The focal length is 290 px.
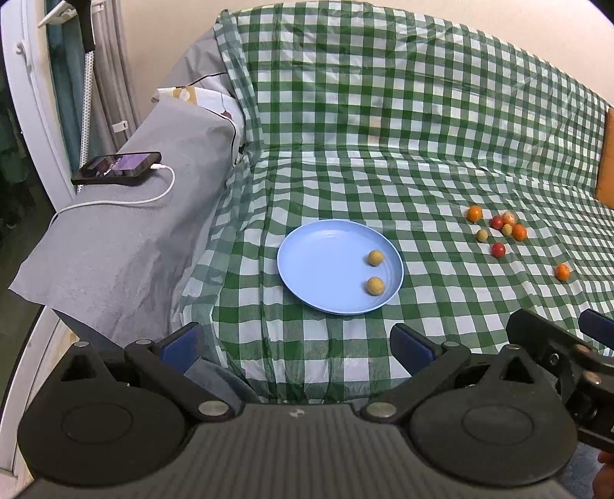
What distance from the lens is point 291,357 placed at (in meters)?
0.350

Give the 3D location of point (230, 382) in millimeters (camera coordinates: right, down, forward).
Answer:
(-82, 151, 312)

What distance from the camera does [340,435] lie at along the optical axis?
0.169ft

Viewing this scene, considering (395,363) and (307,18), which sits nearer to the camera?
(395,363)

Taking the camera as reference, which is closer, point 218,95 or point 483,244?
point 483,244

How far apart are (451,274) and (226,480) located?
0.494 metres

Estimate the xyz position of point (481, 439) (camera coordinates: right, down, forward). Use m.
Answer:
(0.039, 0.039, 0.042)

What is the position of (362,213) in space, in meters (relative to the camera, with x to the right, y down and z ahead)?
(0.126, -0.087, 0.562)

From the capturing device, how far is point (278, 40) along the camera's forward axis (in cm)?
57.8

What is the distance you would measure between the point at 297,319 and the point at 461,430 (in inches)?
13.56

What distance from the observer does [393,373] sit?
335mm

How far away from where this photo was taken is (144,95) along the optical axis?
32.93 inches

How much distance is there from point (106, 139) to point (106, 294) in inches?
29.28

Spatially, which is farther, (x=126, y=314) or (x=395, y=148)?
(x=395, y=148)

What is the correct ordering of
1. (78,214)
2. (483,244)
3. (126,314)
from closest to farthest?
(126,314)
(78,214)
(483,244)

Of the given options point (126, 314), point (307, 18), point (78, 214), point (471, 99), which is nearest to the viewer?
point (126, 314)

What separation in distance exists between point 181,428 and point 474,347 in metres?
0.422

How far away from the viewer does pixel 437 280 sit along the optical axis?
0.435 m

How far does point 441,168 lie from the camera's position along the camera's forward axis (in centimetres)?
67.3

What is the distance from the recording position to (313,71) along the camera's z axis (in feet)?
2.047

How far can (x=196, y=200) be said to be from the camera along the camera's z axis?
44.2cm

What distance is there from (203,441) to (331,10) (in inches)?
32.89

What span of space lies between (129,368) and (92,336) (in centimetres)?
23.2
